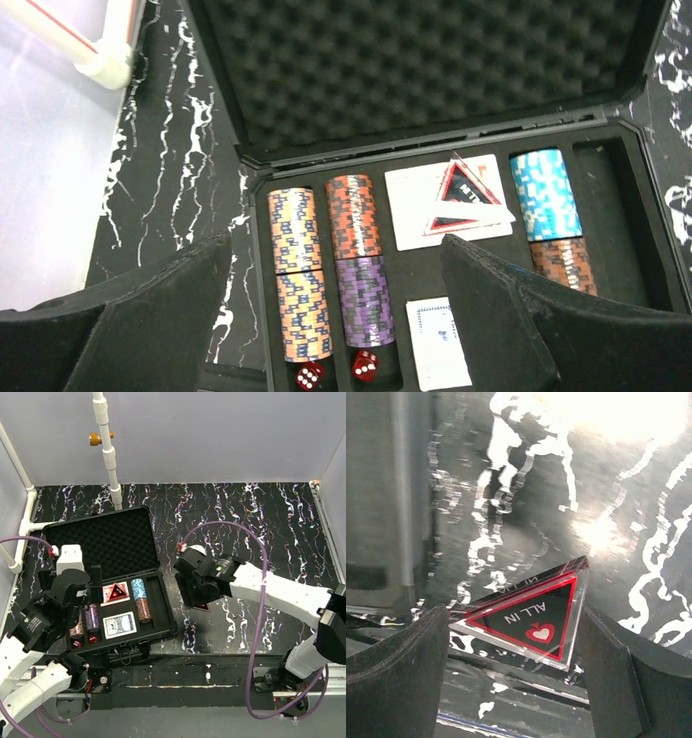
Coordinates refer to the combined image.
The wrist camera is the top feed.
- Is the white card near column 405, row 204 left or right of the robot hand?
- right
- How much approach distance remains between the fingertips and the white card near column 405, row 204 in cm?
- 9.8 cm
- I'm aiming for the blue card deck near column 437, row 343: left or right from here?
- right
